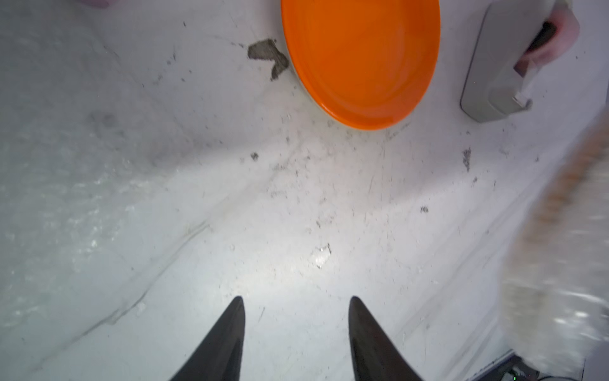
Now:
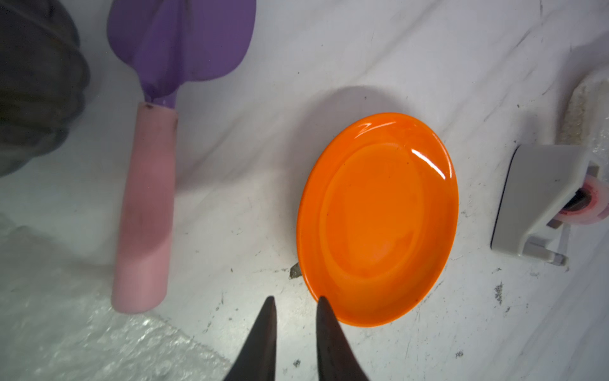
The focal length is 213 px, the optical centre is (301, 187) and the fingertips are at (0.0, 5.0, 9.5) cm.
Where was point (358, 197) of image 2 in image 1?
out of view
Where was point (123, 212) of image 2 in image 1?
out of view
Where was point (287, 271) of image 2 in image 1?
[245, 48]
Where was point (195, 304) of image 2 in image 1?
[145, 49]
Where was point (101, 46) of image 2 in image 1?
out of view
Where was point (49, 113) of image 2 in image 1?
out of view
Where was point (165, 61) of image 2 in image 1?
out of view
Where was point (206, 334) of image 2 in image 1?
[156, 88]
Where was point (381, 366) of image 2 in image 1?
[343, 193]
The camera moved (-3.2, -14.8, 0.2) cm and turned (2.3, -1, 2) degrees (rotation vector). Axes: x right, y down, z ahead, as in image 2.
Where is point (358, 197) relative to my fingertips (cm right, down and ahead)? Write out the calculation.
In image 1: out of view, so can't triangulate
Depth ≈ 16.6 cm
Right of the camera = (x - centre x) · depth / focal length = (358 - 301) · 16.6 / 213 = 4.4 cm
Down from the camera = (y - centre y) · depth / focal length = (197 - 187) · 16.6 / 213 = 0.8 cm
From the fingertips = (right, down, depth) - fingertips = (4.4, 0.8, 16.6) - (0.0, 5.0, 9.5) = (4.4, -4.2, 7.1) cm
Between the fingers? no
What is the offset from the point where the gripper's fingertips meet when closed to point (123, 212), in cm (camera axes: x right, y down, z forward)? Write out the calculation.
In image 1: out of view, so can't triangulate
Depth ≈ 10.5 cm
Right of the camera = (x - centre x) · depth / focal length = (123 - 301) · 10.5 / 213 = -8.8 cm
Down from the camera = (y - centre y) · depth / focal length = (212 - 187) · 10.5 / 213 = 1.2 cm
From the fingertips = (right, down, depth) - fingertips = (-8.8, 1.2, 10.5) - (0.0, 5.0, 9.5) = (-8.8, -3.8, 1.0) cm
Between the fingers? no
